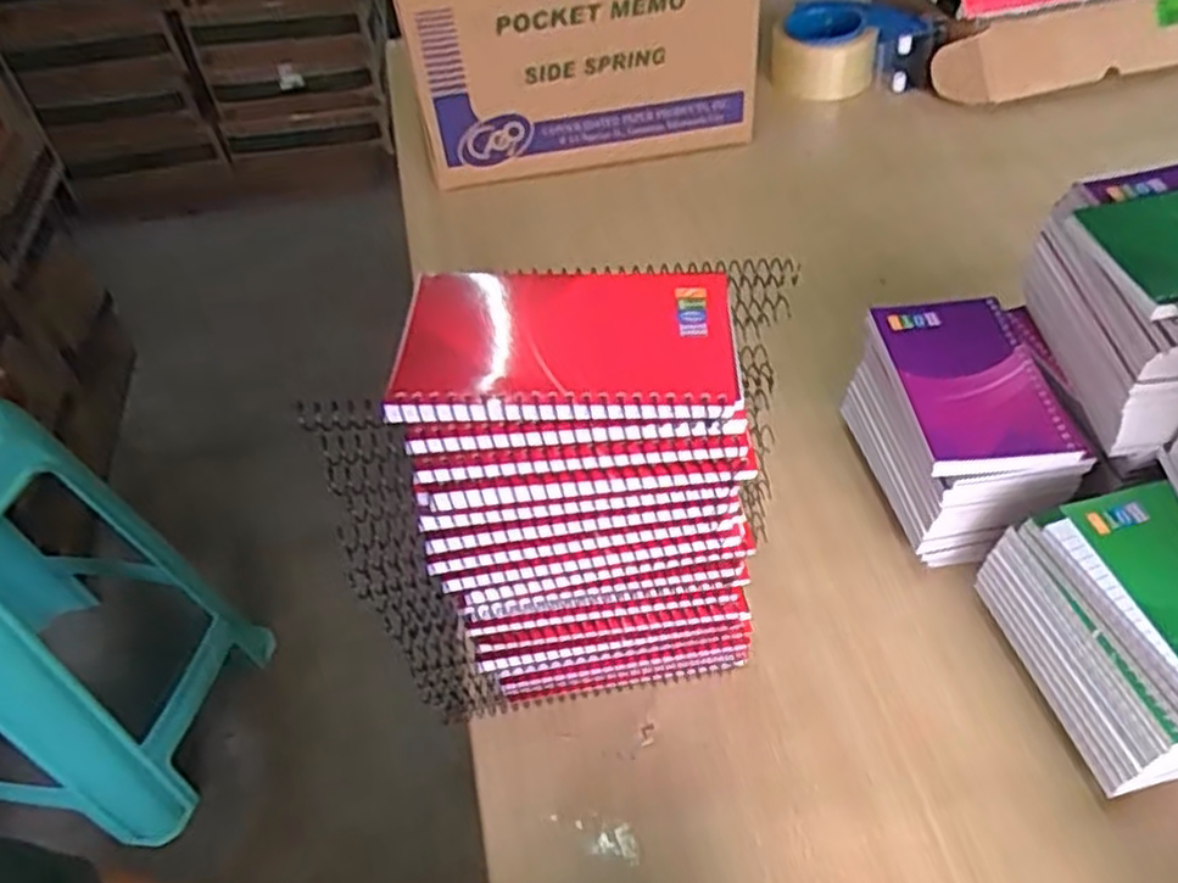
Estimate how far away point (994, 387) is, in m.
0.484
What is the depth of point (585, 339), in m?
0.342
